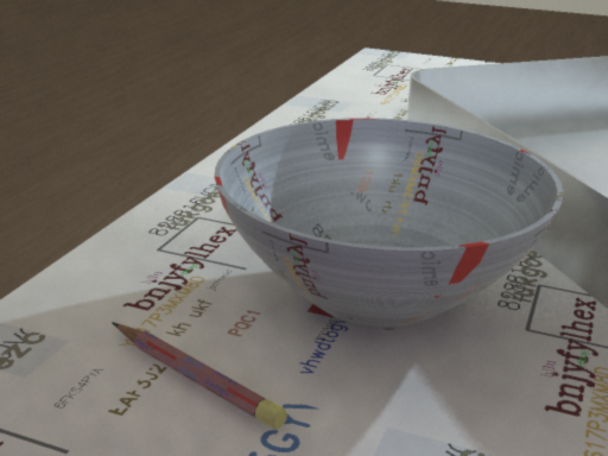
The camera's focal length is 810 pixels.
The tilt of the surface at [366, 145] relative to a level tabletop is 65 degrees.
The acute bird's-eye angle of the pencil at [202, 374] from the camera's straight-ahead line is 51 degrees.
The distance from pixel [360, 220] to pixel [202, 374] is 16.5cm.
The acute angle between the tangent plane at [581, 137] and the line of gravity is 90 degrees.
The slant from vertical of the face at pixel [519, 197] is 29 degrees.
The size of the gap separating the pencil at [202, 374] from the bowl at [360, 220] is 5.5cm.
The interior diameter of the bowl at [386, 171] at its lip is 17.3cm.
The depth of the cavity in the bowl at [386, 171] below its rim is 7.0cm.
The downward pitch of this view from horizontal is 26 degrees.
